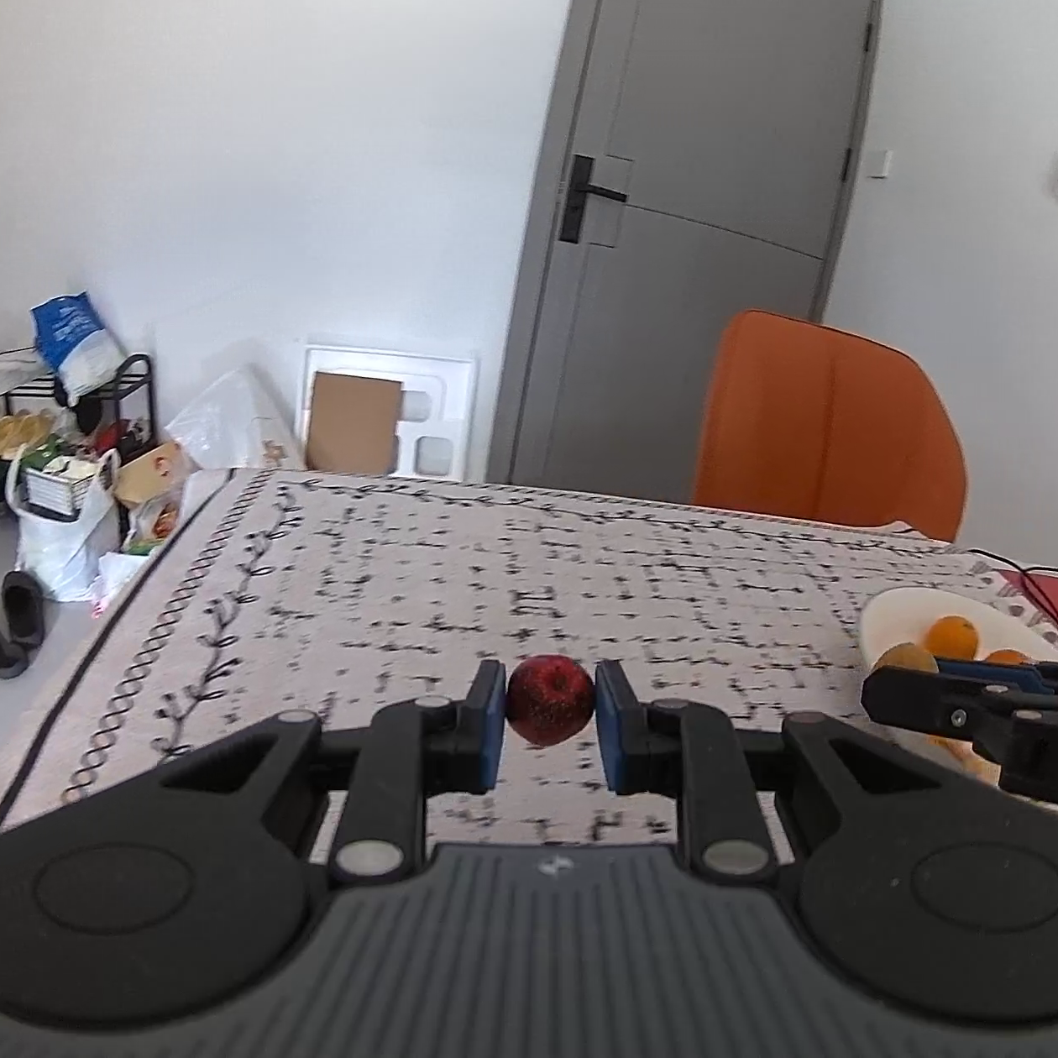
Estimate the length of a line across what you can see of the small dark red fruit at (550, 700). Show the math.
Physical span ≈ 2.1 cm
Opposite edges: (550, 655), (550, 746)
Apparent span = 746 - 655 = 91 px
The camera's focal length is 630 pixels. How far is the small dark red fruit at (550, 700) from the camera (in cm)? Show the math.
Depth = focal length × physical span / apparent span = 630 × 2.1 / 91 = 14.5 cm
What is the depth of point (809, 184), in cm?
147.0
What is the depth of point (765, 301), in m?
1.623
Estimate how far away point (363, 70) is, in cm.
121.0
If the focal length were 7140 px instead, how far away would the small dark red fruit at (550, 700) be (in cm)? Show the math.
Depth = focal length × physical span / apparent span = 7140 × 2.1 / 91 = 164.8 cm
